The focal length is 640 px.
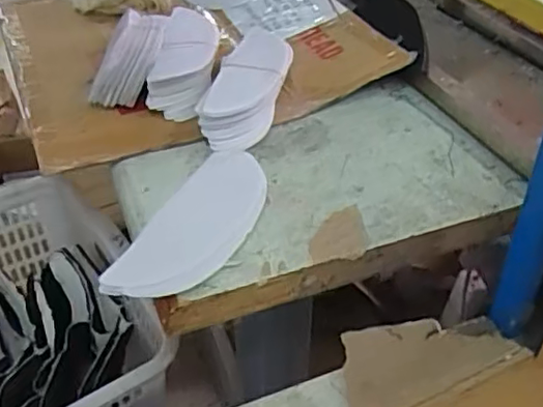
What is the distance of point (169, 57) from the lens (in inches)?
31.76

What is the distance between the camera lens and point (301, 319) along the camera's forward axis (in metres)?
1.15

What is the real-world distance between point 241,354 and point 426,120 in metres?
0.61

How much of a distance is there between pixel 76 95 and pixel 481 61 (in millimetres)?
561

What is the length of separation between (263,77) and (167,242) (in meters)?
0.27

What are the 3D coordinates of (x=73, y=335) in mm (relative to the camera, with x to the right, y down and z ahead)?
(-250, 165, 815)

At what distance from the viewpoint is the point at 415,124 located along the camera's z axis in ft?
2.56

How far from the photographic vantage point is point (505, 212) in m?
0.66

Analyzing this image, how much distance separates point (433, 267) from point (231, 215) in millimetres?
780

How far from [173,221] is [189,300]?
0.11 m

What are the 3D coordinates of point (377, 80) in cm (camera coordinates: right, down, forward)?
(13.9, -16.1, 83.1)

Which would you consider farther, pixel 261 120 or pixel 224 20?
pixel 224 20

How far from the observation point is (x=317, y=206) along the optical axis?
0.66 m

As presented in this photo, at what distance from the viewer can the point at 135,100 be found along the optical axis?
2.608 feet

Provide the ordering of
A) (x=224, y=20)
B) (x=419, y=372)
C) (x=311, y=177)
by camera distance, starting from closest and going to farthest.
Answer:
(x=419, y=372)
(x=311, y=177)
(x=224, y=20)

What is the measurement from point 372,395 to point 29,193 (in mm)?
610

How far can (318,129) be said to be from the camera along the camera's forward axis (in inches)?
30.44

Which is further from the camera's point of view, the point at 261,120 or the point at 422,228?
the point at 261,120

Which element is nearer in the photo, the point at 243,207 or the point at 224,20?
the point at 243,207

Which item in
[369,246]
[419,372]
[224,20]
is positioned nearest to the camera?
[419,372]

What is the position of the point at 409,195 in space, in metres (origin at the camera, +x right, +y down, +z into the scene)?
(0.146, -0.009, 0.677)

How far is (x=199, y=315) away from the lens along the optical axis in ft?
1.87

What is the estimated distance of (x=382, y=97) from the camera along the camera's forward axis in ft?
2.73
